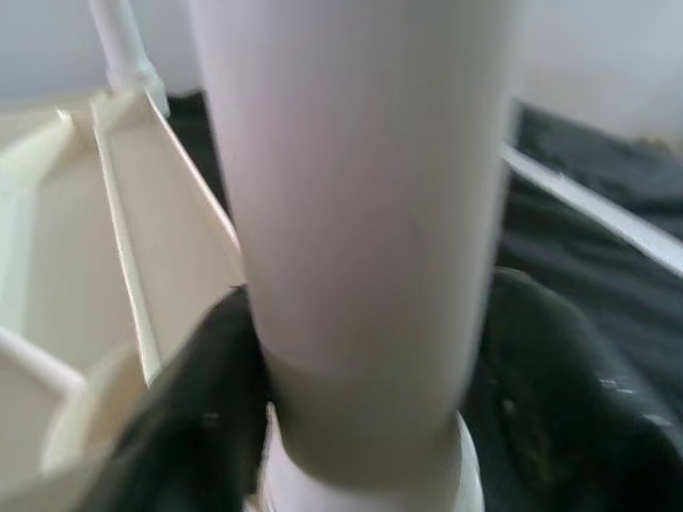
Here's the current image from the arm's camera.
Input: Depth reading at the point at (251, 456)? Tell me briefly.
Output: 2.6 inches, roughly.
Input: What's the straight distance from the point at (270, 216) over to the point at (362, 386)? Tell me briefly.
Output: 1.1 inches
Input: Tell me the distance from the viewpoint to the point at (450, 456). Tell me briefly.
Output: 3.0 inches, roughly.
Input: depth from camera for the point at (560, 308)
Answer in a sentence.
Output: It's 2.7 inches away.
